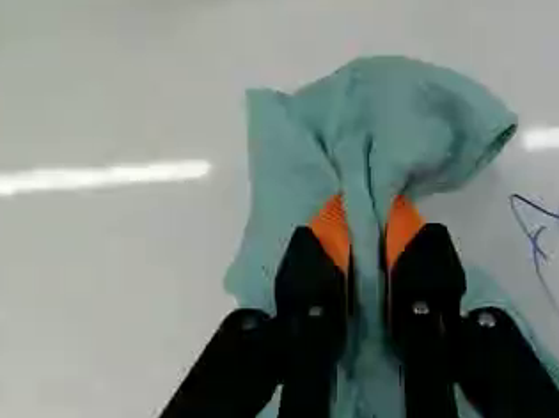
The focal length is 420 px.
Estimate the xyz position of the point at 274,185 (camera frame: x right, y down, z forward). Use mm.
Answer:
(-2, -12, 197)

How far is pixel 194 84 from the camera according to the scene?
35.0 cm

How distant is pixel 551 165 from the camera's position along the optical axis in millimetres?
253

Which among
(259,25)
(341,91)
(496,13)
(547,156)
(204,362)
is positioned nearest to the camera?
(204,362)

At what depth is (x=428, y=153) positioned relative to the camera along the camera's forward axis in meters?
0.173

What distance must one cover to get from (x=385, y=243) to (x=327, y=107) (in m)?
0.071

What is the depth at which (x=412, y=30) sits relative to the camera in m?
0.311

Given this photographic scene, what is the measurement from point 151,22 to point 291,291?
334 millimetres

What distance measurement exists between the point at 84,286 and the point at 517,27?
36.4cm

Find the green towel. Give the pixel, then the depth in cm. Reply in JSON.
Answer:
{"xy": [393, 116], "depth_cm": 18.2}

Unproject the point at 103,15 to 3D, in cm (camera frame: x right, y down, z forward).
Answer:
(-15.9, -17.8, 39.8)

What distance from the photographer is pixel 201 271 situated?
0.988ft

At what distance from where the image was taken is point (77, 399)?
299 mm

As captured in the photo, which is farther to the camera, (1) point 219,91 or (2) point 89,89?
(2) point 89,89

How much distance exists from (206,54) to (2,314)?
23.0 centimetres

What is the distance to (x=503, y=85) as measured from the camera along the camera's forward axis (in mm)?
278

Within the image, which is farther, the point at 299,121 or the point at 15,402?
the point at 15,402

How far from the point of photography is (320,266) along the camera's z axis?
14.2cm
